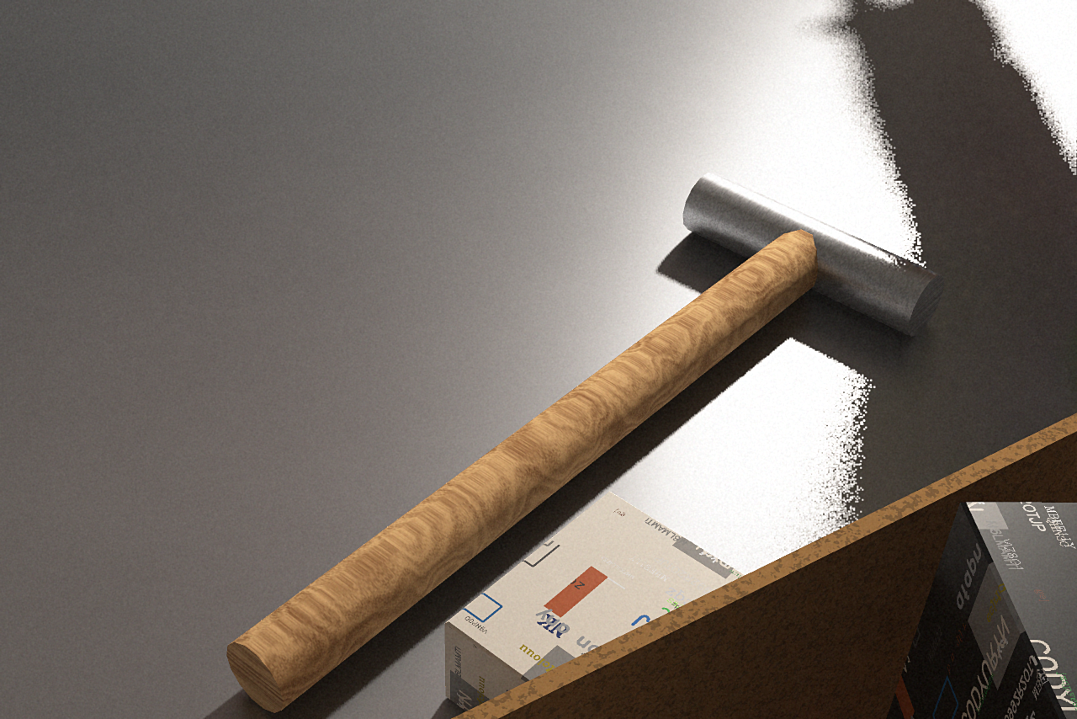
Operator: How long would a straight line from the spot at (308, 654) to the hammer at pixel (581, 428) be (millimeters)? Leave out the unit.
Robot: 129
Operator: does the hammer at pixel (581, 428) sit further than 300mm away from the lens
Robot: Yep.
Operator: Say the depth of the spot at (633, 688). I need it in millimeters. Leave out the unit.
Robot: 326
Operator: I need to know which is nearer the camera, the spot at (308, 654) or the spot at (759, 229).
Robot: spot at (308, 654)
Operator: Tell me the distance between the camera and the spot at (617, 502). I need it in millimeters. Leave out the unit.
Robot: 475
